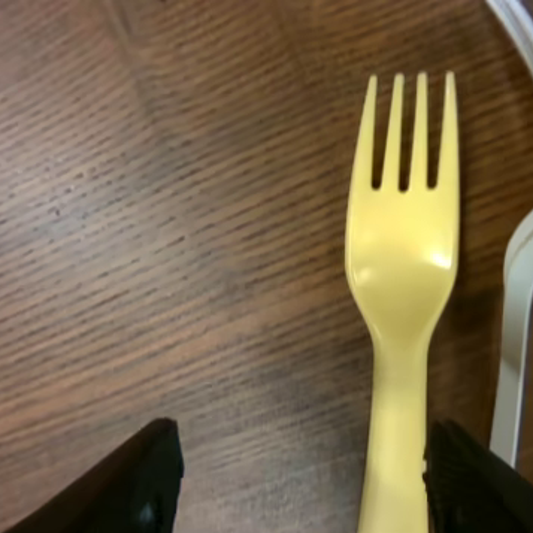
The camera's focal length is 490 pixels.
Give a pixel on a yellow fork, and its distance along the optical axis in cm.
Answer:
column 399, row 269, 11.0 centimetres
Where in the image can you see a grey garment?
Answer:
grey garment not found
